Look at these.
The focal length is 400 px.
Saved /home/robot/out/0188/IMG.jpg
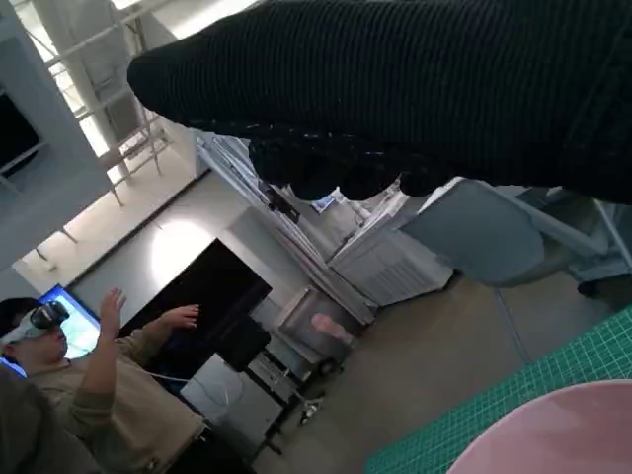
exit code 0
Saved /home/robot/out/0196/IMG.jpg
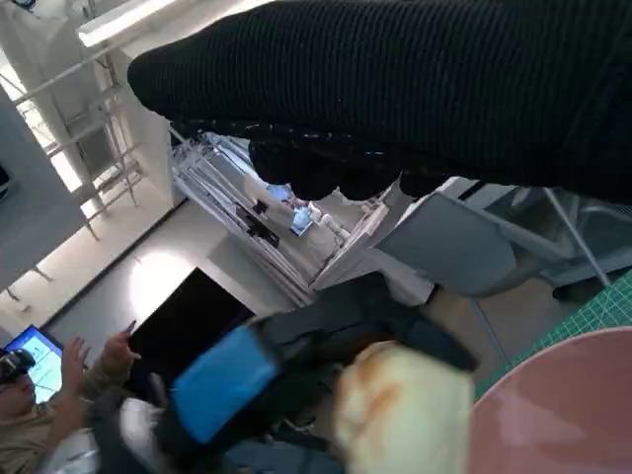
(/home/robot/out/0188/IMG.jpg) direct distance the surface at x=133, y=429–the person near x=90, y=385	22.5 centimetres
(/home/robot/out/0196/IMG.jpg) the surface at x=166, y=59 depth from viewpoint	9.7 centimetres
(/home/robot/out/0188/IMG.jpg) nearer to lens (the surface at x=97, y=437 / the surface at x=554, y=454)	The surface at x=554, y=454
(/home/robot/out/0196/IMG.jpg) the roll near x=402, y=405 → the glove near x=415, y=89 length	9.8 centimetres
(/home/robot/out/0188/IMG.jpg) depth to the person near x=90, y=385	100.4 centimetres
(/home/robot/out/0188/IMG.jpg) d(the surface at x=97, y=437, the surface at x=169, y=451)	21.2 centimetres
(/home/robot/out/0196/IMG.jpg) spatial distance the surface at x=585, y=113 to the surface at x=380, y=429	10.5 centimetres
